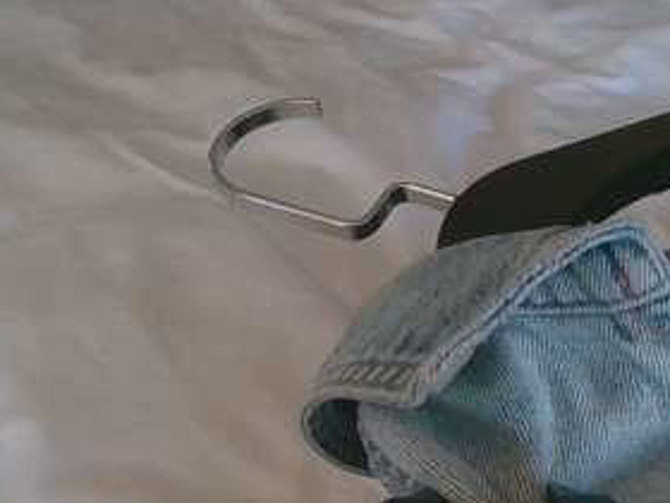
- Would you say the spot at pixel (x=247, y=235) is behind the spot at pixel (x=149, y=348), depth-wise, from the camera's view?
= Yep.
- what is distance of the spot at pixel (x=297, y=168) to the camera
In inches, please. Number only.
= 28.4
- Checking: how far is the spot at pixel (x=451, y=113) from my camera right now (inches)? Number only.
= 31.4
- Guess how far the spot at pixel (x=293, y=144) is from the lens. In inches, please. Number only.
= 29.3
